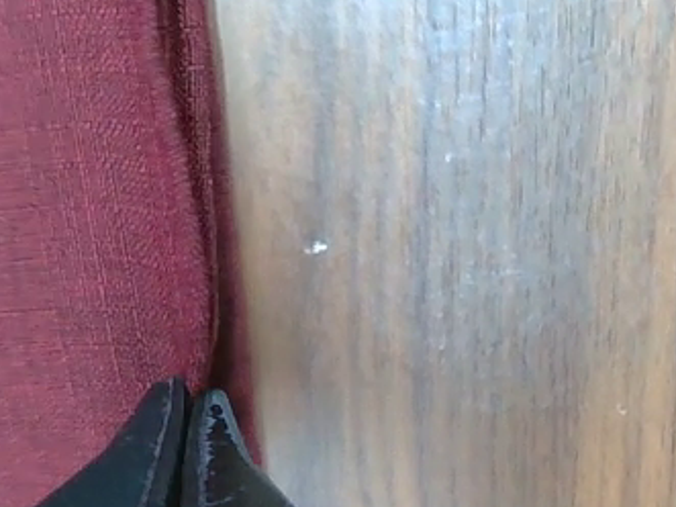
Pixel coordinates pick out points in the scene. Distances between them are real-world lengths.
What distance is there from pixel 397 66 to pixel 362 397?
67 millimetres

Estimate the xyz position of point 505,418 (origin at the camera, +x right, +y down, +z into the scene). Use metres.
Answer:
(0.035, 0.035, 0.172)

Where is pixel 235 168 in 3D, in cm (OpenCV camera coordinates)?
(-2.0, -1.7, 15.5)

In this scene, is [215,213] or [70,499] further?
[215,213]

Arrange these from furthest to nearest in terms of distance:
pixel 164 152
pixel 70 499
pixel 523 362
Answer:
pixel 523 362, pixel 164 152, pixel 70 499

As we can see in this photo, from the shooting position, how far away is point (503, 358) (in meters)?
0.17

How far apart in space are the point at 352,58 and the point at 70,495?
9.7 centimetres

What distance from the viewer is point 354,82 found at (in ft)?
0.50

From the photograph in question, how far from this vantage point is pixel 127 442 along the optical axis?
108 millimetres

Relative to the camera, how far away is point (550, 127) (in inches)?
6.24

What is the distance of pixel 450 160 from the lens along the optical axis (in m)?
0.16

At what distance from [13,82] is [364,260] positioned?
7.6 centimetres

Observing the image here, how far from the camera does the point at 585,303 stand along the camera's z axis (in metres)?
0.17

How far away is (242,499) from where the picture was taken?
90mm

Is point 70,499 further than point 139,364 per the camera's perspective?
No

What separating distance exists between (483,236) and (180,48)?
69mm

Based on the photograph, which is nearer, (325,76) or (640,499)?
(325,76)

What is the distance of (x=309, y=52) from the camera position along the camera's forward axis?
15.2cm

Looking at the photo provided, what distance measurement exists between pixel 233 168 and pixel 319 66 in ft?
0.08

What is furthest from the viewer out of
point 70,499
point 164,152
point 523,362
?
point 523,362

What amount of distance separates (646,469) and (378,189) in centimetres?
8.4

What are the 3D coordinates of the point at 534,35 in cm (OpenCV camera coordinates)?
(3.6, -4.0, 15.4)

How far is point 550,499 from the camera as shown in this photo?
17.7cm
